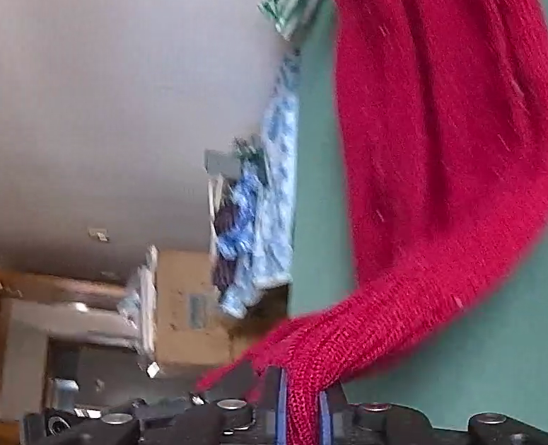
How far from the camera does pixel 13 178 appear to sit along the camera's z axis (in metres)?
1.634

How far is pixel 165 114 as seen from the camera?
4.430ft

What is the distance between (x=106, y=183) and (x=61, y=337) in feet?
6.876

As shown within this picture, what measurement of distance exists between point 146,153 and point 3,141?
0.453m

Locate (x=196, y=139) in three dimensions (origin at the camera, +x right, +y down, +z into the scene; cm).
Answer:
(-21.8, -23.6, 146.5)

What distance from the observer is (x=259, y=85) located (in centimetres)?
123.9

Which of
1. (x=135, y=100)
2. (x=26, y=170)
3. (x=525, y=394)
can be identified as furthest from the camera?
(x=26, y=170)

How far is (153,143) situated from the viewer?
4.840ft

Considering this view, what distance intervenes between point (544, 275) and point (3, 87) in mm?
1346

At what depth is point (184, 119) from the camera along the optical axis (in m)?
1.375

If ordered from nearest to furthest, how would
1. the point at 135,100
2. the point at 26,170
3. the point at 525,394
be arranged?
the point at 525,394
the point at 135,100
the point at 26,170

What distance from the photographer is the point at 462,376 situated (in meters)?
0.241

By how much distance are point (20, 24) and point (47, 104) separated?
1.013ft

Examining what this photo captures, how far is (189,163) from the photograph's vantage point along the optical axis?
1582 mm

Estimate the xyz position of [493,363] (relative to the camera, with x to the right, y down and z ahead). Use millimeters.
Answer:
(100, 64, 219)

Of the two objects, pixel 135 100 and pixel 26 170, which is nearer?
pixel 135 100

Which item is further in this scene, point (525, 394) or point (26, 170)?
point (26, 170)

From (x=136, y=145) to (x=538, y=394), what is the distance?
1417 mm

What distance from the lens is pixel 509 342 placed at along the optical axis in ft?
0.688

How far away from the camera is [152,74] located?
120.5 cm

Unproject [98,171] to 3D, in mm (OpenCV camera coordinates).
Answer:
(-557, -164, 1606)
